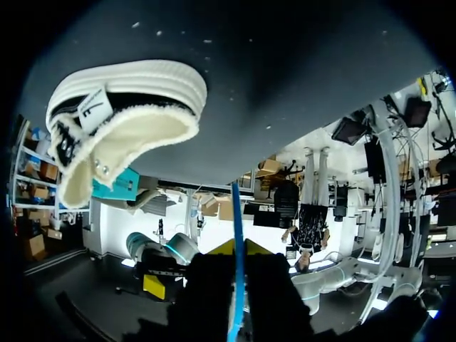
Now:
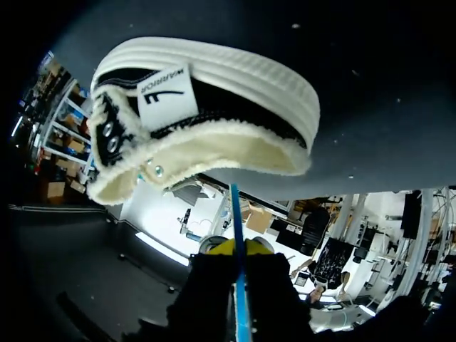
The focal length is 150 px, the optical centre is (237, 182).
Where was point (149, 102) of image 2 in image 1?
[85, 116]
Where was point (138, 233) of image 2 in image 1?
[123, 260]
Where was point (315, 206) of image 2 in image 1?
[280, 181]
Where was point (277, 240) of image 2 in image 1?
[254, 223]
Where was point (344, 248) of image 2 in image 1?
[319, 210]
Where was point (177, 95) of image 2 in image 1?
[100, 106]
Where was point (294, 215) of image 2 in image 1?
[262, 195]
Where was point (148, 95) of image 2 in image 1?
[84, 111]
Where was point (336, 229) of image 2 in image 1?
[306, 195]
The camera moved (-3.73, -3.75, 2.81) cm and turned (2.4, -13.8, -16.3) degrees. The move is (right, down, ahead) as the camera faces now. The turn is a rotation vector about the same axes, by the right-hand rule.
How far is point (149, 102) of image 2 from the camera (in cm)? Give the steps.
Same point in image 1: (85, 116)
Lens distortion: too large to triangulate
Depth by eye ≈ 6.4 cm
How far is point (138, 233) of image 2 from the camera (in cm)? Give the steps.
Same point in image 1: (123, 260)
Lens distortion: too large to triangulate
Depth by eye ≈ 345.5 cm
